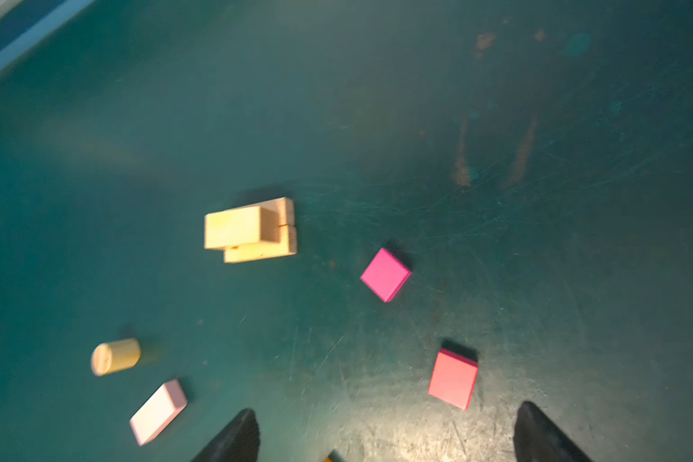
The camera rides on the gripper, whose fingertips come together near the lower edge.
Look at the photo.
The approach-axis offset between the TCP and the magenta painted cube at (386, 274) is 15 cm.
